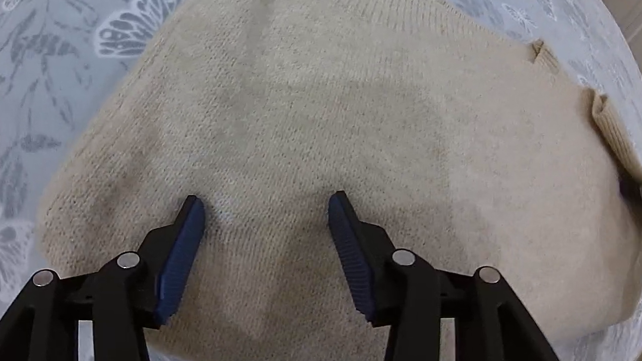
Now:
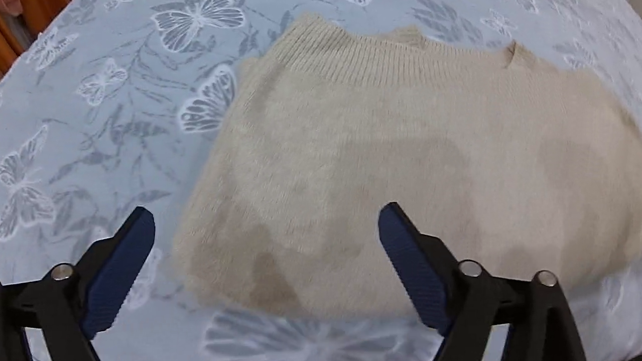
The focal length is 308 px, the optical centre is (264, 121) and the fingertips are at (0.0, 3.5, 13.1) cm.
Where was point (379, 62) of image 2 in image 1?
[394, 2]
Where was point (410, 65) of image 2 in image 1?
[431, 19]
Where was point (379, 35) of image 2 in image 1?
out of view
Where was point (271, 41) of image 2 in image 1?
out of view
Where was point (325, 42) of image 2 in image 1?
out of view
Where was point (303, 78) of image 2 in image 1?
out of view
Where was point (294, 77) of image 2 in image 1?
out of view
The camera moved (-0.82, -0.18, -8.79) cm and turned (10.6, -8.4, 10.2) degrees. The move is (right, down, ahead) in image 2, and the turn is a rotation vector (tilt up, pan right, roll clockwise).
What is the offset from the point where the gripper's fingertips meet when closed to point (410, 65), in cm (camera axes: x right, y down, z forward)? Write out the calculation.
In image 1: (431, 19)
Lens distortion: large, but it has little effect on this depth
Without the rotation = (431, 19) rotated by (-10.6, 8.4, -10.2) degrees = (466, 40)
Parallax in x = 466 - 410 = 56 px
Pixels from centre = 466 - 264 = 202 px
Depth = (focal length · move right - pixels from centre · move ahead) / parallax = (308 · (-0.82) - 202 · (-8.79)) / 56 = (-252.56 - (-1775.58)) / 56 = 1523.02 / 56 = 27.2 cm
Right of the camera ≈ 14.2 cm
Down from the camera ≈ -5.4 cm
Offset = (right, down, depth) - fingertips = (14.2, -5.4, 27.2) - (0.0, 3.5, 13.1) = (14.2, -8.9, 14.1) cm
Between the fingers? no
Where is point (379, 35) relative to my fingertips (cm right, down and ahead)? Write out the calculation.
In image 1: out of view, so can't triangulate
Estimated depth ≈ 31.5 cm
Right of the camera ≈ 12.8 cm
Down from the camera ≈ -9.6 cm
Offset = (right, down, depth) - fingertips = (12.8, -9.6, 31.5) - (0.0, 3.5, 13.1) = (12.8, -13.1, 18.4) cm
Between the fingers? no
